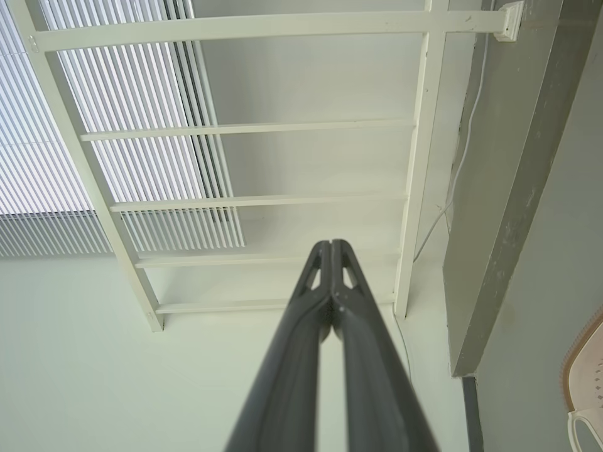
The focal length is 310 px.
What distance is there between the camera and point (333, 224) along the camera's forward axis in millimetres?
1129

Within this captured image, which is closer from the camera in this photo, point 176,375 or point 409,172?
point 409,172

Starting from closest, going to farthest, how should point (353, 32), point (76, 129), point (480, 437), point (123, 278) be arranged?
point (353, 32)
point (76, 129)
point (480, 437)
point (123, 278)

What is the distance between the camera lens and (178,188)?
919 mm

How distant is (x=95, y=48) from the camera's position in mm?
664

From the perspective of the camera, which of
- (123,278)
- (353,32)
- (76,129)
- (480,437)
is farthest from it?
(123,278)

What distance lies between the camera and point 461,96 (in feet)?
2.863

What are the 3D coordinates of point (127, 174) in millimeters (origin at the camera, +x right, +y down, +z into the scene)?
(-495, -148, 901)

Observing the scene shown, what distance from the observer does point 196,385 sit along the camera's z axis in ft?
3.416

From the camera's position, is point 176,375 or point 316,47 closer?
point 316,47

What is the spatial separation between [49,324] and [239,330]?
70.9cm

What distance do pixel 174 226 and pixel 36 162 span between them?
0.549m

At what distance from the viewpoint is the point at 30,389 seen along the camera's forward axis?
1.078m

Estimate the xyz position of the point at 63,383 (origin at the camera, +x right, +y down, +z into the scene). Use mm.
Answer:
(-820, 544, 1076)

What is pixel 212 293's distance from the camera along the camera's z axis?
1.099 m

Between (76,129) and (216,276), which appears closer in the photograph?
(76,129)

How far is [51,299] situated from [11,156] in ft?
1.735

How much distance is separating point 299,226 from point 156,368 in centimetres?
69.0

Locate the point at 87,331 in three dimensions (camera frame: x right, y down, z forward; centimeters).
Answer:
(-76.7, 38.0, 113.3)

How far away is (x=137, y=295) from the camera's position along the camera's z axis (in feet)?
3.388

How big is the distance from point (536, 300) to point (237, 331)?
893mm

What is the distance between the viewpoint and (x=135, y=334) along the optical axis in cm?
111.6

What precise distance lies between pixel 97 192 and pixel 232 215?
1.174 ft
